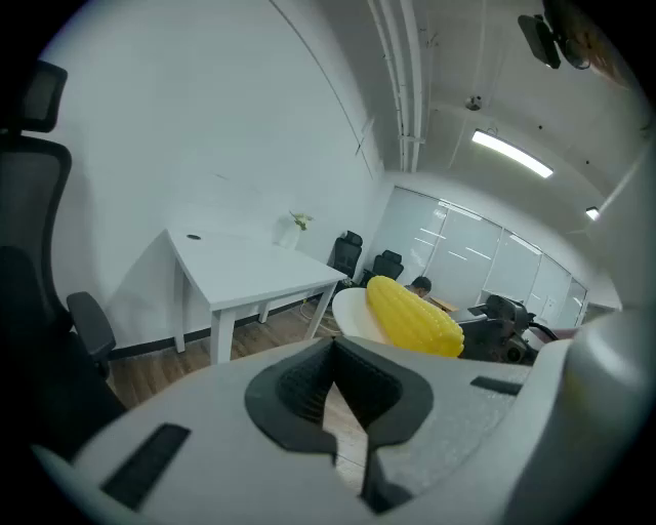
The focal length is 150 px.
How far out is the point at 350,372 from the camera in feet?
0.277

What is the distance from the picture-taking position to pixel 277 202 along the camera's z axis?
3.566ft

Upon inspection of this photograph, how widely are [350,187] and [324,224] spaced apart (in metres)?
0.660

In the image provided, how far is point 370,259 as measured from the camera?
309.9 cm

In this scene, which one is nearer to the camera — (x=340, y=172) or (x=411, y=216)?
(x=340, y=172)

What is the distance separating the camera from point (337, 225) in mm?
2076

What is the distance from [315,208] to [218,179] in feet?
3.147

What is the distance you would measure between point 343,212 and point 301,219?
41.65 inches

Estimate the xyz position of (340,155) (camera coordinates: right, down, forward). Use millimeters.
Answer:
(114, -1157, 1478)

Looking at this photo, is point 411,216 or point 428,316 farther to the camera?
point 411,216

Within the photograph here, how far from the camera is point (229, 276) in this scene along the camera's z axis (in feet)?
1.388

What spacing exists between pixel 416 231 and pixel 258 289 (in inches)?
120.42

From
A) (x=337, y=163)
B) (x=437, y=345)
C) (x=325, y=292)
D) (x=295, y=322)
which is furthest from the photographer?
(x=295, y=322)

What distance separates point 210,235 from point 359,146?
6.399 feet

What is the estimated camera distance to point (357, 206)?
237.1 centimetres

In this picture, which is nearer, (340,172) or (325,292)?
(325,292)

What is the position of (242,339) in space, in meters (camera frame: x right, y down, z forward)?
(-0.732, 0.649, 1.113)

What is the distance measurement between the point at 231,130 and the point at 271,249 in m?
0.732

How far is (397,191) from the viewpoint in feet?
9.410

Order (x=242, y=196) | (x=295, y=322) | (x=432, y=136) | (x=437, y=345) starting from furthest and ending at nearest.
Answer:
(x=432, y=136) > (x=295, y=322) > (x=242, y=196) > (x=437, y=345)

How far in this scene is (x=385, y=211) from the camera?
116.96 inches

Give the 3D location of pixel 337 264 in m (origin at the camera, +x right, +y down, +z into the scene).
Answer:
(0.114, 0.027, 2.339)

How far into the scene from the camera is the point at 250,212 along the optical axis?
0.932 m
